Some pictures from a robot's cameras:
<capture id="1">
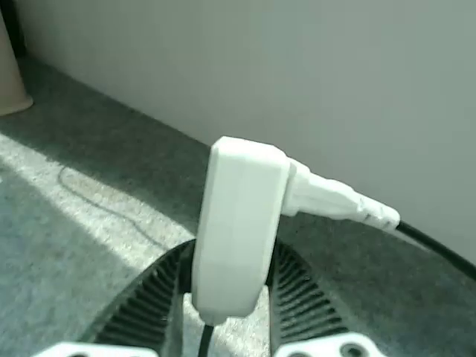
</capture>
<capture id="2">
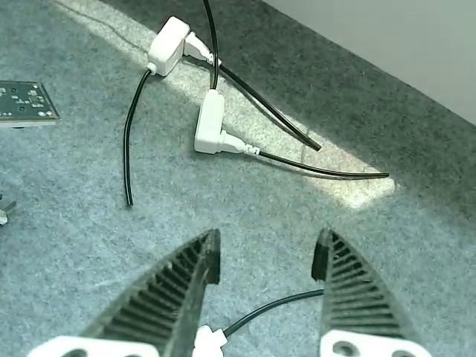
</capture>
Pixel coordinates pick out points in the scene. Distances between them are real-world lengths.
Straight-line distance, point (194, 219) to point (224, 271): 2.0 inches.
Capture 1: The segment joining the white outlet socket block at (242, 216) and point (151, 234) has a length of 7.4 inches.
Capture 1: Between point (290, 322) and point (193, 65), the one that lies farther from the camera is point (193, 65).
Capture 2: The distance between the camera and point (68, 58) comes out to 12.7 inches.
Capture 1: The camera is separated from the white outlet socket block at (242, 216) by 3.8 inches.
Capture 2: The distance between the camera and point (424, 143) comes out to 13.2 inches.
